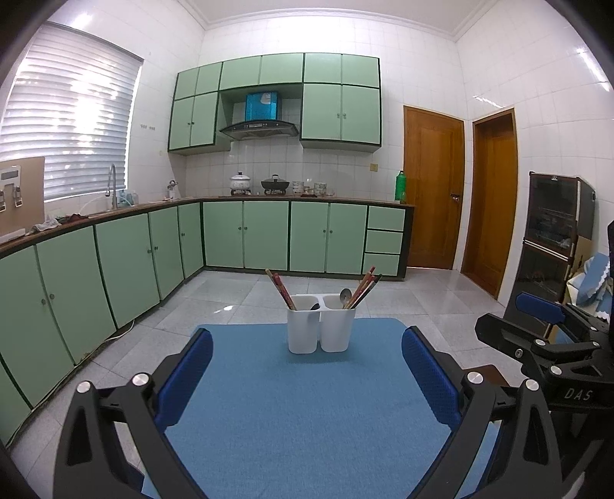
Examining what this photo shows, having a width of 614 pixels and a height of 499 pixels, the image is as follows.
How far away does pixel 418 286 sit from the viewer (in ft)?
7.182

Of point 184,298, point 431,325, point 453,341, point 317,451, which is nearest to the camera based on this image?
point 317,451

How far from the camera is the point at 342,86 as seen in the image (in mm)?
1823

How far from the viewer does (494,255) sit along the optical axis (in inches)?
81.57

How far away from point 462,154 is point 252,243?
9.085 feet

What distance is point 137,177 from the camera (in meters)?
1.746

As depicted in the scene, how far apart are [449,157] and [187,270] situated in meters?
3.215

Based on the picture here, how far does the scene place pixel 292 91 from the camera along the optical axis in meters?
2.048

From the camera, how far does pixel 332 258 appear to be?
2.276m

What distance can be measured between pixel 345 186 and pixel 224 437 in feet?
8.538

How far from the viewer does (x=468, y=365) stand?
104.1 centimetres

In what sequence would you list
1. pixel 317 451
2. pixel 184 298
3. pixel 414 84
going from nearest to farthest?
1. pixel 317 451
2. pixel 184 298
3. pixel 414 84

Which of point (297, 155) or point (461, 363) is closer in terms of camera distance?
point (461, 363)

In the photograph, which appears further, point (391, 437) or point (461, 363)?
point (461, 363)

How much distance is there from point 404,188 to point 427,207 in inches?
22.47

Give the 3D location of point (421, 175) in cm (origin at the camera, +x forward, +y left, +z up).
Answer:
(243.2, -136.4, 101.4)

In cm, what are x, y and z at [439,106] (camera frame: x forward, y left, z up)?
(212.2, -165.3, 192.3)

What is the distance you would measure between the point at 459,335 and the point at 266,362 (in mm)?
1482

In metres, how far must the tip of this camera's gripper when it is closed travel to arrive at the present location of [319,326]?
0.394

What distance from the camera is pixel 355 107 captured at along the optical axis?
1888 mm

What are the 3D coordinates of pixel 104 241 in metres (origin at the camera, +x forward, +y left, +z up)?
(0.999, 1.190, 0.114)

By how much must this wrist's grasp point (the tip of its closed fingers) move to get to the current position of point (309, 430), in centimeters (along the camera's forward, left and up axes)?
(18.2, -0.5, -24.3)

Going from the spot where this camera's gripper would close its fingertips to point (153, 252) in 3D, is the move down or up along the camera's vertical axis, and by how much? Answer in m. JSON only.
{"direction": "up", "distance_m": 0.095}

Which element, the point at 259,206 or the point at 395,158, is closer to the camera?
the point at 259,206

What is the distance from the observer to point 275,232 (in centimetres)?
223.9

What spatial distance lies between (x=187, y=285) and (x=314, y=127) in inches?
75.69

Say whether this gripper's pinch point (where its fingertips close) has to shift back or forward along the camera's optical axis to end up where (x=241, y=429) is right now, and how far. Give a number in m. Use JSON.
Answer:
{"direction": "forward", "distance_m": 0.172}
